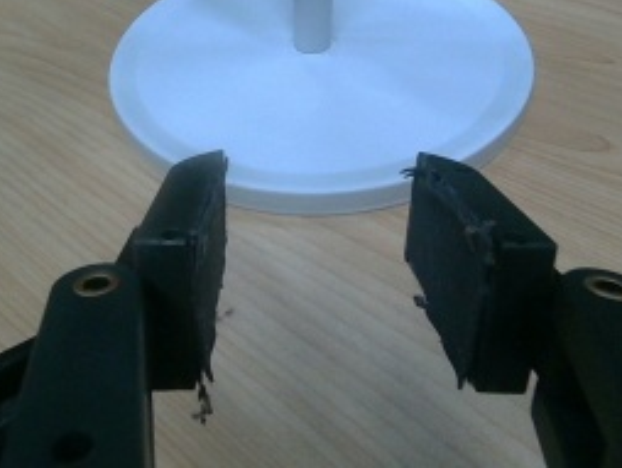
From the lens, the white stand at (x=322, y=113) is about 237mm away.
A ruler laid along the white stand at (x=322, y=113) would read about 198mm.
